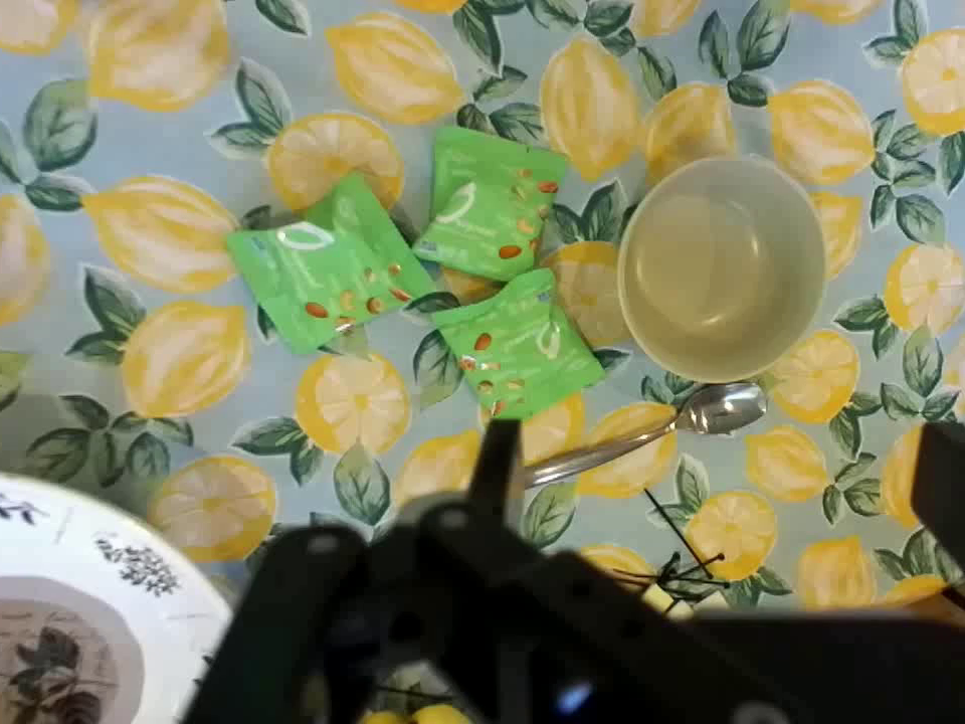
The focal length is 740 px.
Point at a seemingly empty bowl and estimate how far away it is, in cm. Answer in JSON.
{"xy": [722, 269], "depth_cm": 53.0}
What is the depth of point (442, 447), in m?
0.52
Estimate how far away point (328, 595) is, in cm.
9.7
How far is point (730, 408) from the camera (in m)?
0.53
